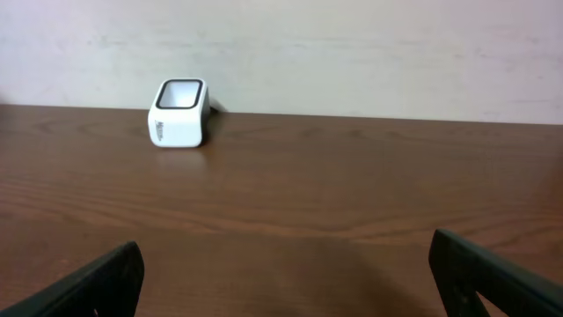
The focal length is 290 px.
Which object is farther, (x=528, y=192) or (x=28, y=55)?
(x=28, y=55)

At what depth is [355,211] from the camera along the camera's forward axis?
1.145 ft

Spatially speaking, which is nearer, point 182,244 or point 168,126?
point 182,244

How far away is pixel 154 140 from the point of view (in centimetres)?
47.5

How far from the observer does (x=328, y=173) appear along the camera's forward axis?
1.378 ft

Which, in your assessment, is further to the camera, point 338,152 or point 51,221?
point 338,152

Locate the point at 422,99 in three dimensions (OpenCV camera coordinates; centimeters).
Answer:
(28.4, -11.3, 56.2)

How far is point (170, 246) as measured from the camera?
1.004ft

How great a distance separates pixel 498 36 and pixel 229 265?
22.69 inches

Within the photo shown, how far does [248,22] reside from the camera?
520 millimetres

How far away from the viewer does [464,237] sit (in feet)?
1.023

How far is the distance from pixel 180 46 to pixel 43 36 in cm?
28.4

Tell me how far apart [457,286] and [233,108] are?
566 millimetres

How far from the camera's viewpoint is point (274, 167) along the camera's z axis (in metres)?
0.433

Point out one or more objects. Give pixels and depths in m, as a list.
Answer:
- white wall [352,53]: 0.530 m
- scanner [180,113]: 0.458 m

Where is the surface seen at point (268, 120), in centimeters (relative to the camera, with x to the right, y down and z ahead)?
(-2.1, -7.5, 58.0)

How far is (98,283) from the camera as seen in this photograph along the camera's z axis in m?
0.073

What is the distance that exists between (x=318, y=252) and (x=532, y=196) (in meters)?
0.305
